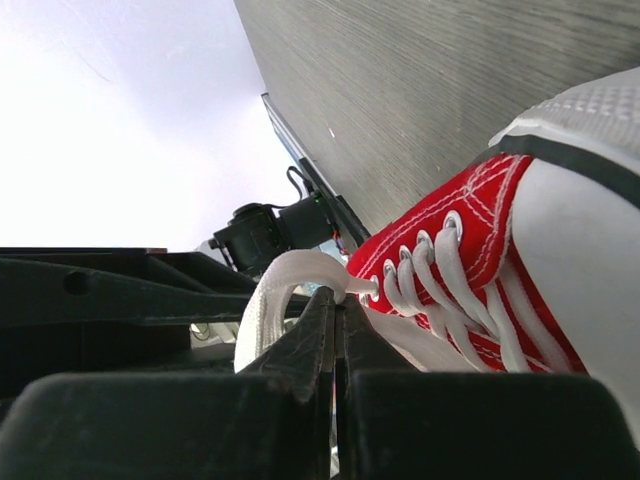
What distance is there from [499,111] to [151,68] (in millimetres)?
652

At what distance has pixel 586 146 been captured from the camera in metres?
0.06

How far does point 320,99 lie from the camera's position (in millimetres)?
372

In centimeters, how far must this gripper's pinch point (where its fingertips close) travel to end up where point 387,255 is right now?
2.1

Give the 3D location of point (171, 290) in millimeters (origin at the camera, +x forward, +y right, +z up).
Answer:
(152, -51, -17)

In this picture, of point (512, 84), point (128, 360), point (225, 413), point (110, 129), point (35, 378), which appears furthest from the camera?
point (110, 129)

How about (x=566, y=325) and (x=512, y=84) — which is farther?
(x=512, y=84)

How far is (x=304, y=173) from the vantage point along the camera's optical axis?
0.61 meters

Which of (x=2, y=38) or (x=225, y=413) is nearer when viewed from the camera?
(x=225, y=413)

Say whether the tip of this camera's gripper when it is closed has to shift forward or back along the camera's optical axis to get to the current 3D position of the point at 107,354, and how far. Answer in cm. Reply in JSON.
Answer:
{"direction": "forward", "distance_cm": 2.6}

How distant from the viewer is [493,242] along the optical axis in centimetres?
8.6

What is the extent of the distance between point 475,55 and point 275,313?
0.10 m

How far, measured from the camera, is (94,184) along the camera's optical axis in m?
0.74

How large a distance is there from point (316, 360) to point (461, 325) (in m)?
0.06

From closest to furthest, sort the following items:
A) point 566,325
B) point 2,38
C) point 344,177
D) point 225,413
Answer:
point 225,413
point 566,325
point 344,177
point 2,38

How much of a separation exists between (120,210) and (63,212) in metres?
0.09

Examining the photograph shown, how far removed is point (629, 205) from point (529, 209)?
2.1 centimetres

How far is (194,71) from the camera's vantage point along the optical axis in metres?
0.69

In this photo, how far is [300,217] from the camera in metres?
0.54

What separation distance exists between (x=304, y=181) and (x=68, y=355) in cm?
46.6

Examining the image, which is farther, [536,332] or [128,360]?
[128,360]

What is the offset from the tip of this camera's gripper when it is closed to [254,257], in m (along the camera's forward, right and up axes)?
(0.361, -0.082, -0.003)

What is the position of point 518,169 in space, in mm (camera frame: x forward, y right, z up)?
(78, 37, 13)

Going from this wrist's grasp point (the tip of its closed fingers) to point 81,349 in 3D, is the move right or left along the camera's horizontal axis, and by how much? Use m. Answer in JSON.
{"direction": "left", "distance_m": 0.096}

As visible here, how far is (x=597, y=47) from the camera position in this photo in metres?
0.09

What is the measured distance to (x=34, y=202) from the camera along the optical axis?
2.385 feet

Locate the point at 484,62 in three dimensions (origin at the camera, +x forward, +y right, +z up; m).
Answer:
(0.136, 0.053, 0.057)
